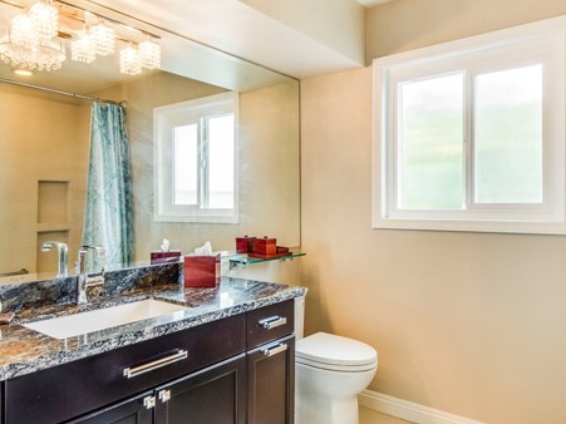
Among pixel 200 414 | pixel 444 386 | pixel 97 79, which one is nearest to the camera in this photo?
pixel 200 414

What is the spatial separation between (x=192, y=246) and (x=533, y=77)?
6.56 feet

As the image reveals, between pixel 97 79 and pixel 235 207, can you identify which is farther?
pixel 235 207

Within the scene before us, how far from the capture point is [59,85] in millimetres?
1783

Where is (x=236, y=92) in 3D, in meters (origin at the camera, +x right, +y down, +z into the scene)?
(-0.28, -0.73, 2.56)

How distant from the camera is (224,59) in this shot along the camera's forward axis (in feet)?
7.74

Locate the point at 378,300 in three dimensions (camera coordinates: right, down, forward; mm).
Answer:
(594, 552, 2583)

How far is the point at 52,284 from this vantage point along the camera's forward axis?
1.66m

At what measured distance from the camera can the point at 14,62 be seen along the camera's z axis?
164cm

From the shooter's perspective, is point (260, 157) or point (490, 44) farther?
point (260, 157)

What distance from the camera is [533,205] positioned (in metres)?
2.12

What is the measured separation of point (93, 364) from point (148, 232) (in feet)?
3.20

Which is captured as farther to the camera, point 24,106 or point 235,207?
point 235,207

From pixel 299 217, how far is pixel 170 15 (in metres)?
1.52

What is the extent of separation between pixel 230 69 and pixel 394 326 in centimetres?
181

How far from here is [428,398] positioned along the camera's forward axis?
240 centimetres

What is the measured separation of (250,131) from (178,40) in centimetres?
73

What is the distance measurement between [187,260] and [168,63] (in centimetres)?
103

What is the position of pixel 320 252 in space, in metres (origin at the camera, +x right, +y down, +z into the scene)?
(0.26, 0.28, 2.84)

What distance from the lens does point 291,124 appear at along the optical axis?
2.87 metres

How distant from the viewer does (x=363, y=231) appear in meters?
2.64

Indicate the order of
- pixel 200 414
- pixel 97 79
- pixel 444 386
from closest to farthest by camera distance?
pixel 200 414 → pixel 97 79 → pixel 444 386

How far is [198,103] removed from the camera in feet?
7.83
